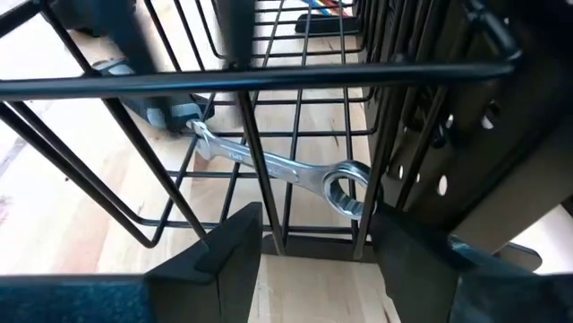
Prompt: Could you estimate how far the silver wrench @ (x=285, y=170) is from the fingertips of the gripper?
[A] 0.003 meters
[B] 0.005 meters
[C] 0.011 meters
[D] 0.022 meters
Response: D

